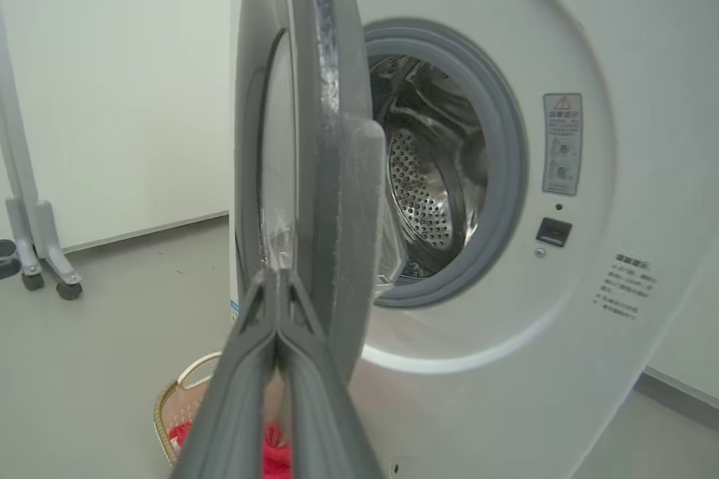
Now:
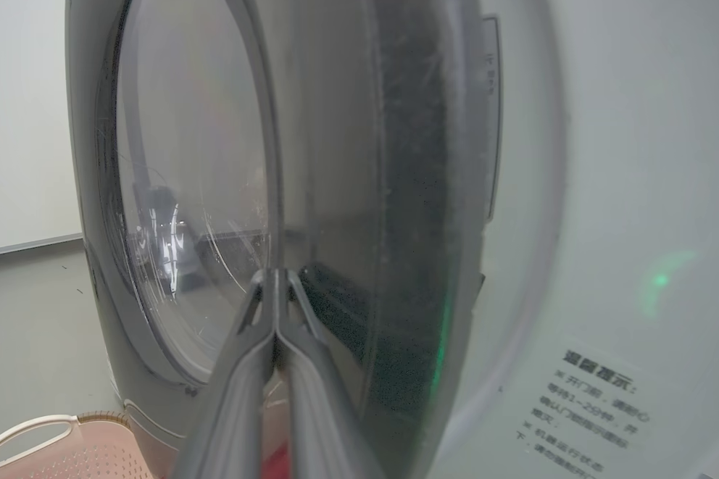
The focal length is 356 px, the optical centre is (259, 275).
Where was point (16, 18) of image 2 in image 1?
[123, 42]
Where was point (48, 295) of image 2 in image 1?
[152, 276]
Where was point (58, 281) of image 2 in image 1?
[156, 265]
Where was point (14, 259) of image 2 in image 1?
[113, 247]
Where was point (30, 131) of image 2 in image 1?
[134, 138]
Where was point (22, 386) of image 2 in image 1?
[159, 345]
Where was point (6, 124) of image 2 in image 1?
[116, 133]
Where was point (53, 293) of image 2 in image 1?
[156, 275]
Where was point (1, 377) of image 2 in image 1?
[141, 339]
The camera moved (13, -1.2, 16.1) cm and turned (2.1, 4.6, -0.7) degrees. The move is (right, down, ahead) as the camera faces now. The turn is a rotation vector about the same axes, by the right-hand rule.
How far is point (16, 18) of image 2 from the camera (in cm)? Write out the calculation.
Match in image 1: (123, 42)
Lens distortion: too large to triangulate
Estimated depth ≈ 85.0 cm
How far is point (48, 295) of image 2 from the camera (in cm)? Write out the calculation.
Match in image 1: (152, 276)
Lens distortion: small
Without the rotation = (152, 276) rotated by (-2.1, -4.6, 0.7) degrees = (120, 288)
Parallax in x = 120 - 48 = 72 px
Pixels from centre = 120 - 259 = -139 px
Depth = (focal length · move right - pixels from centre · move ahead) / parallax = (356 · 13 - (-139) · 16.1) / 72 = (4628 - (-2237.9)) / 72 = 6865.9 / 72 = 95.4 cm
